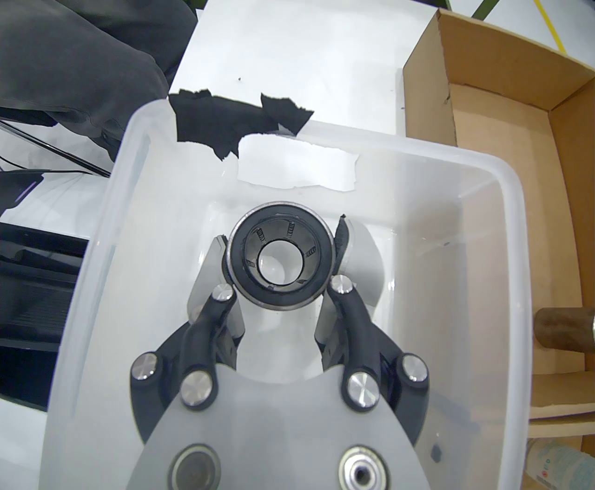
Width-wise, the bearing at [247, 278] comes in at 51 millimeters.
A straight line from the tub at [512, 194] to the bearing at [247, 278] would be 140 millimeters long.
